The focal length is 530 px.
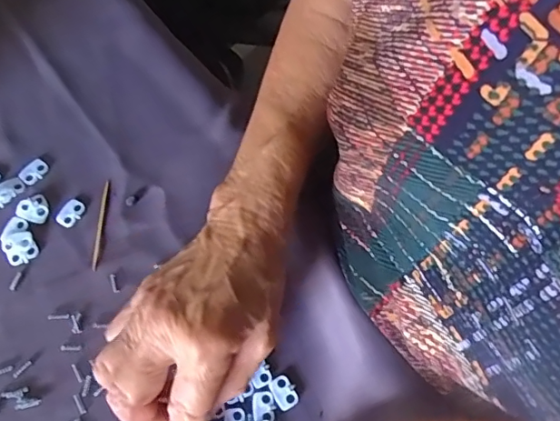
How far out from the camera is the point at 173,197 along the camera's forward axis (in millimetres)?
355

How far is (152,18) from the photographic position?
1.330ft

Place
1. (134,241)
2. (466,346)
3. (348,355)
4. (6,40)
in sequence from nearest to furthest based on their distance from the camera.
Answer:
(466,346) → (348,355) → (134,241) → (6,40)

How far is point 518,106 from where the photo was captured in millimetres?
171

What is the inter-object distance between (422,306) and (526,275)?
0.260 feet

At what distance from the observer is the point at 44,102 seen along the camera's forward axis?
37.4 centimetres

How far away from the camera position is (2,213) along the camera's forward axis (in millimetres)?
343

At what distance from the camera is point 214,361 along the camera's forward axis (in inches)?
9.87

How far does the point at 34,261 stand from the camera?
1.095 ft

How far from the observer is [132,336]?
271 mm

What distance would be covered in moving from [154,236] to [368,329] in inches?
5.84

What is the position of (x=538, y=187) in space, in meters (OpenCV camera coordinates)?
(0.091, -0.008, 0.186)

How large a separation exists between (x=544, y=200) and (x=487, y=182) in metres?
0.020

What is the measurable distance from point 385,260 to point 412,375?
0.068 metres

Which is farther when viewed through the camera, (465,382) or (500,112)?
(465,382)

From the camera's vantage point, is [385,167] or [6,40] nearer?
[385,167]

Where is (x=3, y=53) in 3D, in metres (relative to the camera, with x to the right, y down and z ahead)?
(-0.204, -0.116, 0.387)

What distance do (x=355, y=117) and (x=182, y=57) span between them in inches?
7.70

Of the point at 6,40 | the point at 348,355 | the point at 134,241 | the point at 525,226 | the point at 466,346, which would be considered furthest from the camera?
the point at 6,40

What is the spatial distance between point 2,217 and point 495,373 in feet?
1.002

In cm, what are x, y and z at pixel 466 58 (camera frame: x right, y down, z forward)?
(6.4, -5.2, 18.1)

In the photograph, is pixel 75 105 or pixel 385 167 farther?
pixel 75 105

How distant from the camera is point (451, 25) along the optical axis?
0.599 feet
